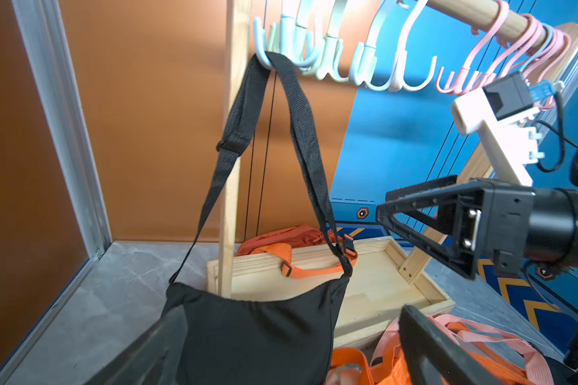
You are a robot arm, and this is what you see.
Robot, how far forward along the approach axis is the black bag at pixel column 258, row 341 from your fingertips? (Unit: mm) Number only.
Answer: 135
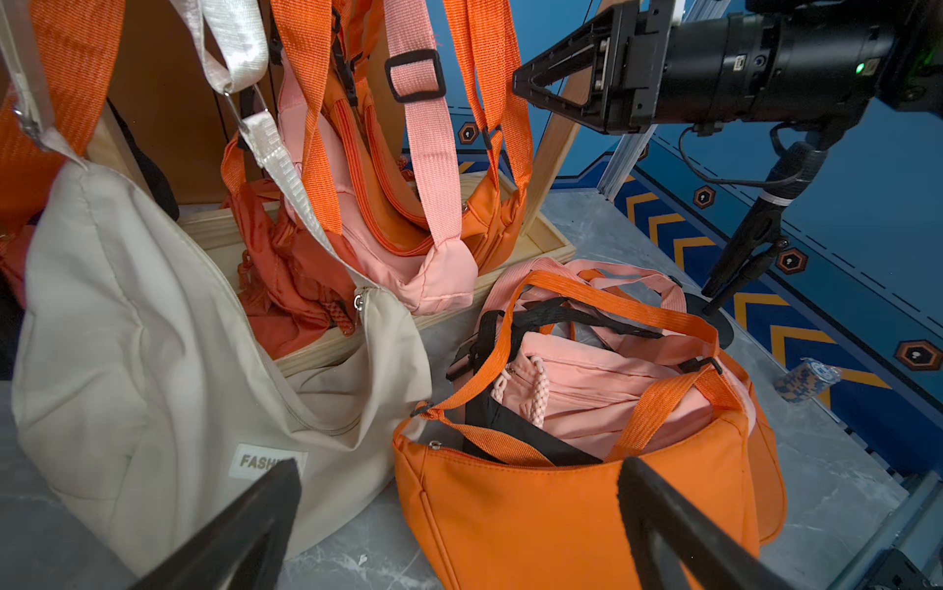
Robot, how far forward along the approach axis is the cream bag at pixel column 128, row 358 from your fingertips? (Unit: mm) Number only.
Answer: 137
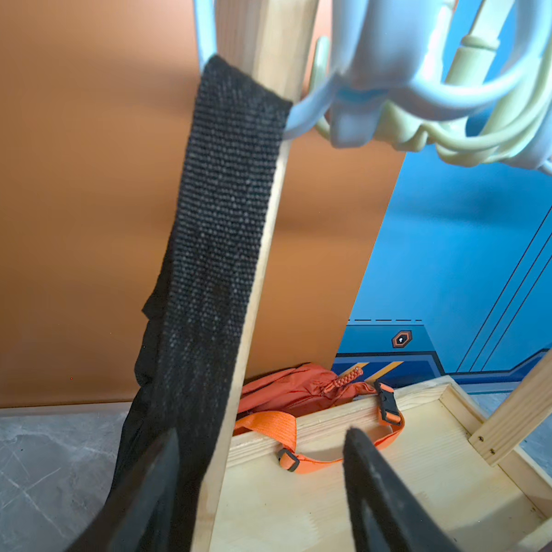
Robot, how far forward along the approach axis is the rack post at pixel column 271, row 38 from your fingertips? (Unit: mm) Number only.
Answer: 36
